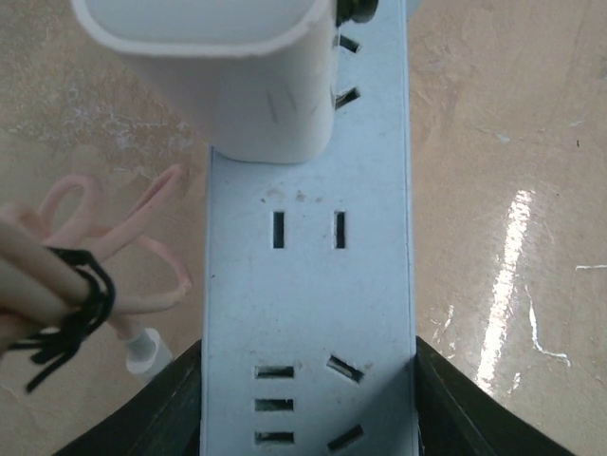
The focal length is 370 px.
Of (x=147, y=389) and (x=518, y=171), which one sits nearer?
(x=147, y=389)

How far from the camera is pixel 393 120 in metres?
0.079

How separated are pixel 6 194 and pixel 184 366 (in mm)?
176

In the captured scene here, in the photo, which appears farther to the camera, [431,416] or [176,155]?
[176,155]

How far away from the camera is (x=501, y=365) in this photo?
0.558 ft

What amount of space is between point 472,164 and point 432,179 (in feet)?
0.080

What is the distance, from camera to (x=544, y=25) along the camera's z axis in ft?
0.731

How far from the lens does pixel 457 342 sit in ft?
0.565

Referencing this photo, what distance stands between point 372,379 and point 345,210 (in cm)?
3.5

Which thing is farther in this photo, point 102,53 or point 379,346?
point 102,53

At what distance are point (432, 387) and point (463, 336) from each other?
0.120 meters

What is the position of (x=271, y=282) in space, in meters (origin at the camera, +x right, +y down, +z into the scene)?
(-0.007, 0.011, 0.076)

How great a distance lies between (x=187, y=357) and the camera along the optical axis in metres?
0.076

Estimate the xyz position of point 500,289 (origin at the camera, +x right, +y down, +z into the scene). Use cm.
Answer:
(9.5, 2.9, 18.0)

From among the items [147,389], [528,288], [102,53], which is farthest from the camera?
[102,53]

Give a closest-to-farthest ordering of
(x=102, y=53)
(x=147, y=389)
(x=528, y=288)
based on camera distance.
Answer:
(x=147, y=389) → (x=528, y=288) → (x=102, y=53)

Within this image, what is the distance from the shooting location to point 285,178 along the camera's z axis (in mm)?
78

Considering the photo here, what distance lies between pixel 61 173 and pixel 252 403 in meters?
0.176

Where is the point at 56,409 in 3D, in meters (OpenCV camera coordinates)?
(-0.109, 0.079, 0.160)

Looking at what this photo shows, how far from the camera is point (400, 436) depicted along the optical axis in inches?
2.91

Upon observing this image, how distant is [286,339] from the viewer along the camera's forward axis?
0.245ft

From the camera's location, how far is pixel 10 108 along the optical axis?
19.9cm

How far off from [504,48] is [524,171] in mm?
79
